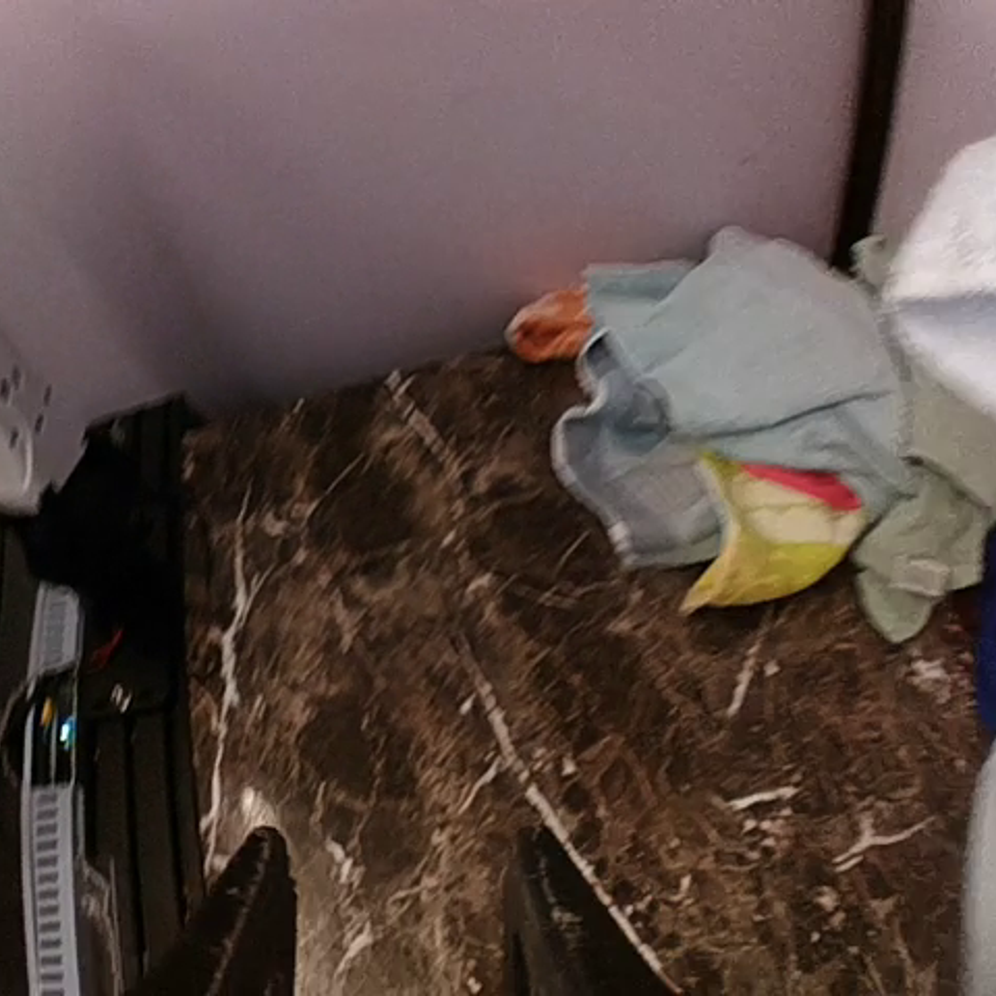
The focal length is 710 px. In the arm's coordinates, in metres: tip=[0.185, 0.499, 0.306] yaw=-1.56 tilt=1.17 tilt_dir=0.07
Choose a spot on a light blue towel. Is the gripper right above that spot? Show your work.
Light blue towel: at (752, 357)
Spot straight below the gripper: (481, 970)
Gap right in the picture ~ 0.208 m
Gap up in the picture ~ 0.324 m
Picture right, in the arm's axes = (cos(yaw), sin(yaw)) = (cos(-1.56), sin(-1.56)) = (0.011, -1.000)
Picture up, in the arm's axes = (-sin(yaw), cos(yaw)) = (1.000, 0.011)
Move = gap right * picture right + gap up * picture up = 0.208 * (0.011, -1.000) + 0.324 * (1.000, 0.011) = (0.326, -0.204) m
Goal = tip + move = (0.185, 0.499) + (0.326, -0.204) = (0.511, 0.295) m
Distance to move = sqrt(0.326**2 + (-0.204)**2) = 0.385 m
Lined up (within 0.02 m)? 0.385 >= 0.02, so no
